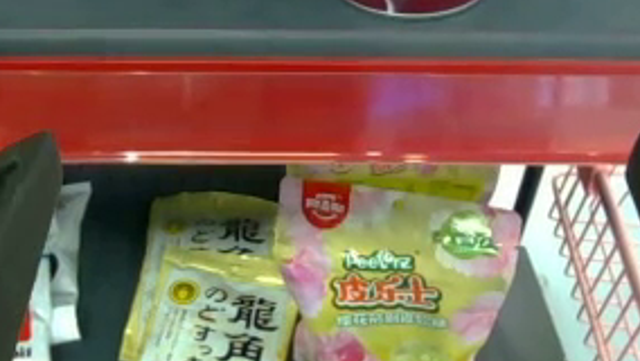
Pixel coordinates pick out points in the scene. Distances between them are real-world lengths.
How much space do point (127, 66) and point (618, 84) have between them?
182 mm

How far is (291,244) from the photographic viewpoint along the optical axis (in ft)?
1.759

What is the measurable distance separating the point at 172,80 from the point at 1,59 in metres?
0.064

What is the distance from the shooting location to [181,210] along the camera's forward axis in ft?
2.378

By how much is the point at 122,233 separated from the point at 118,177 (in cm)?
7.2

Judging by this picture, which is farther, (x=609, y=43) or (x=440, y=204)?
(x=440, y=204)

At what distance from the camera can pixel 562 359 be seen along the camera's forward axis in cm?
126.7

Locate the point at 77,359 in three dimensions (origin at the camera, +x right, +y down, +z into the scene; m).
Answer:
(-0.211, 0.156, 0.629)

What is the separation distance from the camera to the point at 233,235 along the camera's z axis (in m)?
0.705

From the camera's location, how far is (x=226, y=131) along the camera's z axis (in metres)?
0.277

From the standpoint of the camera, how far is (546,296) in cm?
134.9

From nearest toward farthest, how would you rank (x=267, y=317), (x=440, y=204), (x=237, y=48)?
(x=237, y=48)
(x=440, y=204)
(x=267, y=317)

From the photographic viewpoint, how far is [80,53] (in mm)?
267

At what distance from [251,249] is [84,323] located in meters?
0.165

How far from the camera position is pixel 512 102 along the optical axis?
11.03 inches

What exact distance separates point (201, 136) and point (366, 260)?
0.274 m

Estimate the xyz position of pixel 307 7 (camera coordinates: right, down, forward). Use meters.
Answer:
(-0.005, -0.066, 0.283)

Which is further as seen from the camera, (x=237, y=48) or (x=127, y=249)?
(x=127, y=249)

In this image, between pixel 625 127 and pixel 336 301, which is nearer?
pixel 625 127

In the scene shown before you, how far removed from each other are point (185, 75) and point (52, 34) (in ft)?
0.170

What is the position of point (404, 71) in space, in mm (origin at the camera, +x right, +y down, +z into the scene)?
(31, -40, 273)

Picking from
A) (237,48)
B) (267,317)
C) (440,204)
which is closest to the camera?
(237,48)

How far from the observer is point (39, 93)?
26.9cm
